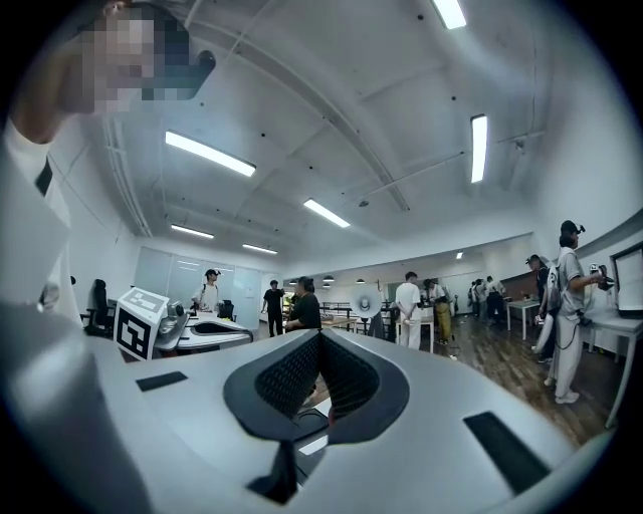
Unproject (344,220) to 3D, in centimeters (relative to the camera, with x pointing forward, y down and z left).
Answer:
(302.6, -74.9, -49.3)

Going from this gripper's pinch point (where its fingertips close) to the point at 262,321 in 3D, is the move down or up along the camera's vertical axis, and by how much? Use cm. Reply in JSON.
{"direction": "down", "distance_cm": 286.1}

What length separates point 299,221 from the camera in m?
4.87

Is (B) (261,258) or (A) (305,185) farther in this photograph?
(B) (261,258)

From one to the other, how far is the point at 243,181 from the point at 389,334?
5.06 m

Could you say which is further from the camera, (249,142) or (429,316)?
(429,316)

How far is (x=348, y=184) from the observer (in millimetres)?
3123

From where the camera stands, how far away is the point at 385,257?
12.025ft

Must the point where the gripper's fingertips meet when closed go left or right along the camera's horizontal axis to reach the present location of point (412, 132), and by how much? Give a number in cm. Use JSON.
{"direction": "right", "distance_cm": 138.7}

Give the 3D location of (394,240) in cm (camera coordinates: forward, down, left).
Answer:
(357.6, -41.6, -186.8)

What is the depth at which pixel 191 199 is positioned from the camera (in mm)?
3500

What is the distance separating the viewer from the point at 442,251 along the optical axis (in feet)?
8.89

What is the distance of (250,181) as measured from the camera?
308.1cm

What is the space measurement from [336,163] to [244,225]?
385.9 cm

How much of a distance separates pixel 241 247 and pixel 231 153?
4.10 meters

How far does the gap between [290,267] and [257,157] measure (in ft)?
15.64

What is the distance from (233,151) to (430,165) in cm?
362.3

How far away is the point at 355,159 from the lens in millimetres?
2449

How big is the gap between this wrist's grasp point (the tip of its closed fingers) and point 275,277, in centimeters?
689.5

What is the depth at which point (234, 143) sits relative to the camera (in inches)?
82.54

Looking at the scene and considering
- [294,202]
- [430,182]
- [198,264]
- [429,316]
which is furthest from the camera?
[198,264]

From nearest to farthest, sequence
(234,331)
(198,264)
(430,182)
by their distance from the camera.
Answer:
(234,331), (430,182), (198,264)

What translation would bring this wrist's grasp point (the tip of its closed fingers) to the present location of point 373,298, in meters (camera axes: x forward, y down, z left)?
(0.560, 0.140, -0.253)

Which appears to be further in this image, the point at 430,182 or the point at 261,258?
the point at 261,258

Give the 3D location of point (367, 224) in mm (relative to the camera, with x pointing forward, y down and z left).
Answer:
(4229, -945, -1367)

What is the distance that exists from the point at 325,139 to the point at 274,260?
5434 millimetres

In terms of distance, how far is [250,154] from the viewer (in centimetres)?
237.2
